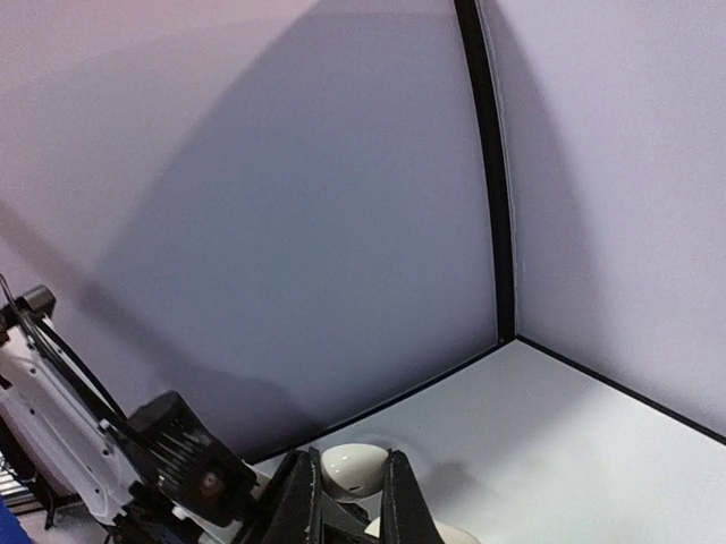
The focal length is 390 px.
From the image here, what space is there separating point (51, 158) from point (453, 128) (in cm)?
66.2

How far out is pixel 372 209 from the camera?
0.637 meters

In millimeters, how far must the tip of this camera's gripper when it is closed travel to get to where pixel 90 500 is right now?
402

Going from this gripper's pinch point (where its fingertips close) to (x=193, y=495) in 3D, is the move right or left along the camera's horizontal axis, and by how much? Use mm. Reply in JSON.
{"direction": "left", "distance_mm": 71}

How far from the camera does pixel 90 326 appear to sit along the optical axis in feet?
1.607

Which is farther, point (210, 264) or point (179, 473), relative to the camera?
point (210, 264)

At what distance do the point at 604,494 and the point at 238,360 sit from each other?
58.4 centimetres

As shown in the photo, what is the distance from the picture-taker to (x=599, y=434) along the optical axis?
1.578 ft

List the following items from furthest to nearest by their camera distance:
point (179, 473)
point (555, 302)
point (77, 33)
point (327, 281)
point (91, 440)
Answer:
point (555, 302) > point (327, 281) > point (77, 33) > point (91, 440) > point (179, 473)

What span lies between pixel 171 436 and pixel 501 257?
0.743 meters

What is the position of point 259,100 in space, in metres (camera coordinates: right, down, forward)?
(-0.137, -0.251, 0.517)

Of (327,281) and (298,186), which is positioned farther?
(327,281)

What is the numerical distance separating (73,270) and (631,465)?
849 mm

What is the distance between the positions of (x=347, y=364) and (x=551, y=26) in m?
0.682

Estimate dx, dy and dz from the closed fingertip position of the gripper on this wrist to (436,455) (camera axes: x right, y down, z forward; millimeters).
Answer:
(128, 230, 453)

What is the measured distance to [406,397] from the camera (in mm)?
699

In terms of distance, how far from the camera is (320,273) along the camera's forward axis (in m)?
0.627

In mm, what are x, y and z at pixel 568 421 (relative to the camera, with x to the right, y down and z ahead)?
(348, 239, 530)

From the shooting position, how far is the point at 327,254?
0.623 m

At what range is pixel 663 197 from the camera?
1.380 feet

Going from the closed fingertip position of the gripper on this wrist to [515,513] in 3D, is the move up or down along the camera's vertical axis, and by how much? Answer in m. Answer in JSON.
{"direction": "down", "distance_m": 0.261}

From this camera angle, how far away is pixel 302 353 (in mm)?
648

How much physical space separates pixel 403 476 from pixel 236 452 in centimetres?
67.2

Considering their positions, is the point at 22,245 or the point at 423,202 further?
the point at 423,202

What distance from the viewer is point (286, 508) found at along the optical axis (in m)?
0.066

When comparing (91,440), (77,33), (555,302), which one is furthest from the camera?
(555,302)

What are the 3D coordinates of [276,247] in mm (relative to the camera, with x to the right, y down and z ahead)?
(-118, -39, 585)
